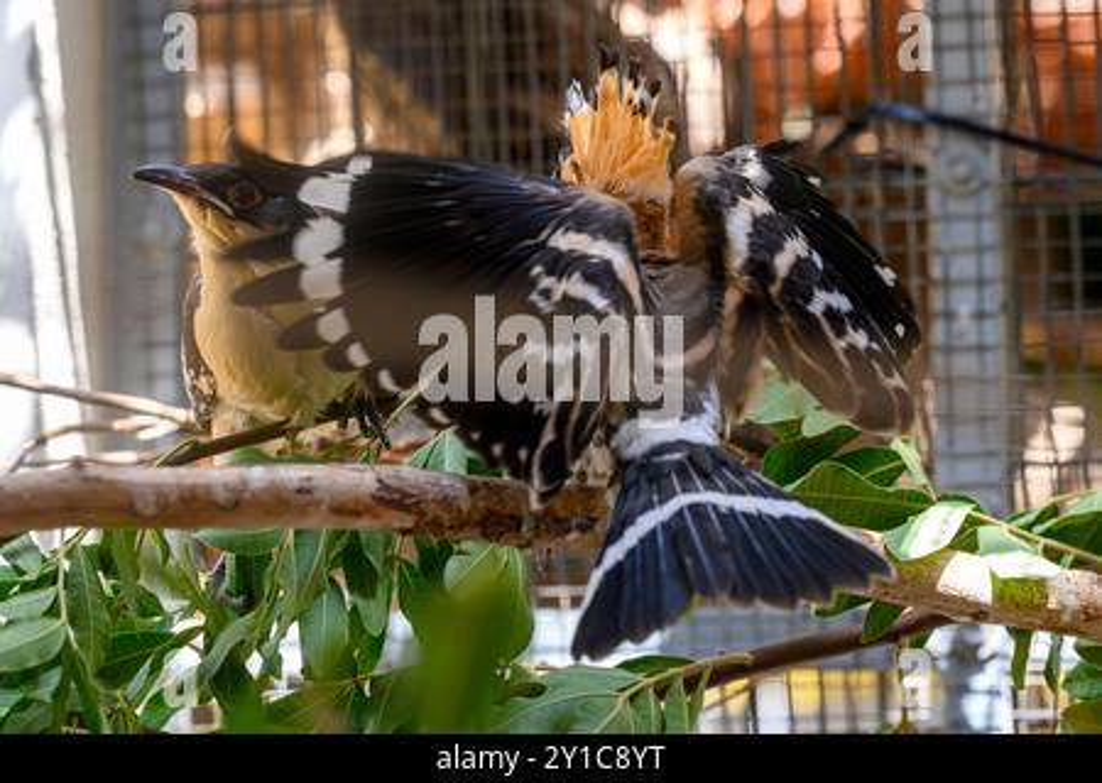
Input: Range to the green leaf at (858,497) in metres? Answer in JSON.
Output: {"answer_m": 0.966}
